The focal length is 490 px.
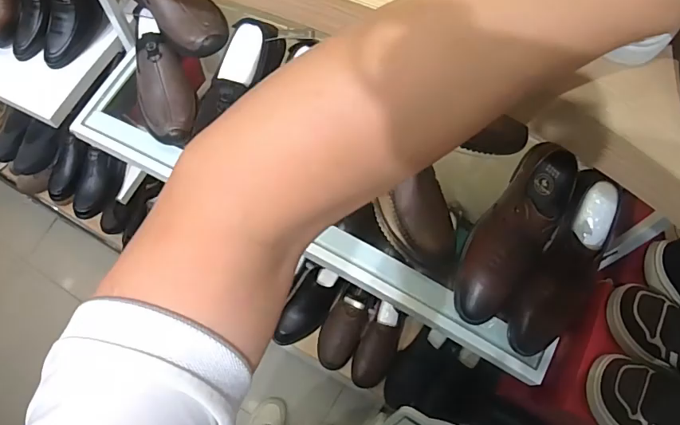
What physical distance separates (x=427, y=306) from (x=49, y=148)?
959mm

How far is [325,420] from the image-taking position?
52.18 inches

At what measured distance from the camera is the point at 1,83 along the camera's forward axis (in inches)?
30.67

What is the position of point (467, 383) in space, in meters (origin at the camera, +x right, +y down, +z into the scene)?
(0.316, 0.384, 1.084)

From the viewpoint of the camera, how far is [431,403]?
1086 mm

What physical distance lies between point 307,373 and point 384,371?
1.209 ft

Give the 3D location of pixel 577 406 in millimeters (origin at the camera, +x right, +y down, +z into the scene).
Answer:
(352, 252, 597)

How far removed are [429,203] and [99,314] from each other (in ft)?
1.756

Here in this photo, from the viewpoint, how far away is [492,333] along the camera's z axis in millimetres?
656

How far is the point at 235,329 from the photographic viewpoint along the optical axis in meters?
0.181

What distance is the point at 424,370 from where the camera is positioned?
3.680 ft

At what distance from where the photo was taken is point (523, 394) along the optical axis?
2.216ft

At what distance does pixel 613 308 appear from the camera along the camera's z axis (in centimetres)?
60.9

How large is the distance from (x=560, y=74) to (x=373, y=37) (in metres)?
0.083

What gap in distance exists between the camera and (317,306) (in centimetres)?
116.4

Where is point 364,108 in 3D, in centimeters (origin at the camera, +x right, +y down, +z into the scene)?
(1.0, -3.6, 17.3)
